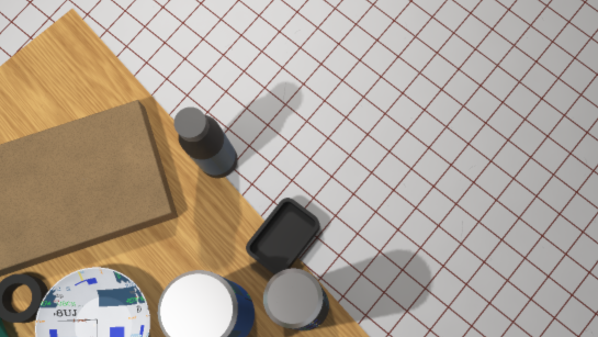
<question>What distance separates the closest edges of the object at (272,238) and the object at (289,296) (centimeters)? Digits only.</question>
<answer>1.5</answer>
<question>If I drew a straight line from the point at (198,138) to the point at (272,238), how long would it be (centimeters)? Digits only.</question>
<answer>15.1</answer>
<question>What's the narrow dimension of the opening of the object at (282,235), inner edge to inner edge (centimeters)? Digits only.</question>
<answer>4.3</answer>
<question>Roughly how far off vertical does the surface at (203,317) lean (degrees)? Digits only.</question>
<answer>90</answer>
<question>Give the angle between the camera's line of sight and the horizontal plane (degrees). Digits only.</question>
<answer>74</answer>
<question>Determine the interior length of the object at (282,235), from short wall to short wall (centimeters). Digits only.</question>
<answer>6.8</answer>
